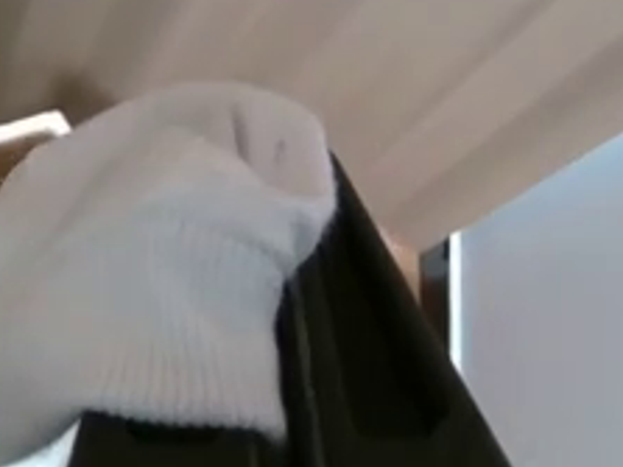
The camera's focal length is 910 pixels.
> What's the depth to the spot at pixel (x=219, y=65)? (Unit: cm)
Maybe 119 cm.
> i need the depth for the spot at pixel (x=96, y=32)
(Unit: cm)
About 120 cm from the camera.
> How far off is the spot at pixel (x=146, y=34) from whoever took this picture? (Unit: cm)
About 115 cm.
> From the camera's point of view, is the spot at pixel (x=467, y=124) more than 190 cm away?
no
> Taking 80 cm as the threshold, is the spot at pixel (x=560, y=362) beyond it from the camera?
yes
